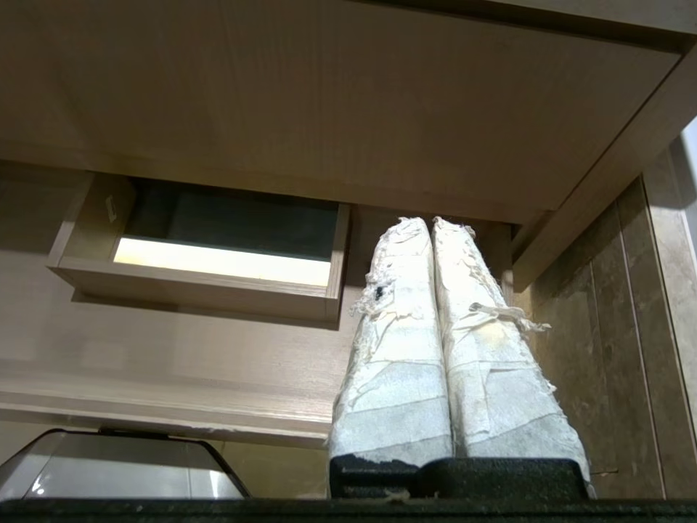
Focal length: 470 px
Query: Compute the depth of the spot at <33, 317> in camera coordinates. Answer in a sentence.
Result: The photo places the spot at <33, 317> at a depth of 0.753 m.
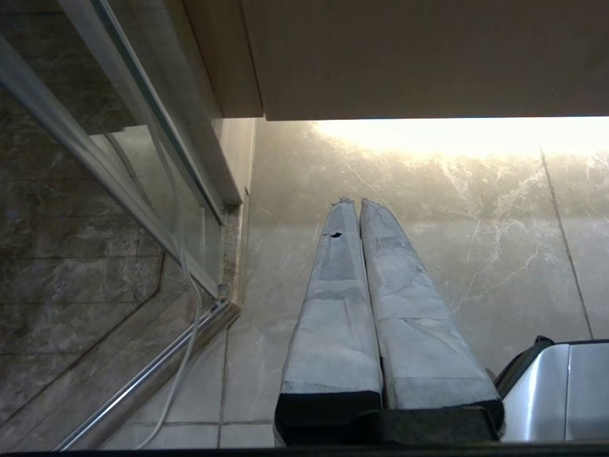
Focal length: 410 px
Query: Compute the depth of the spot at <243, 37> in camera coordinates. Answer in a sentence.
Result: The photo places the spot at <243, 37> at a depth of 0.442 m.
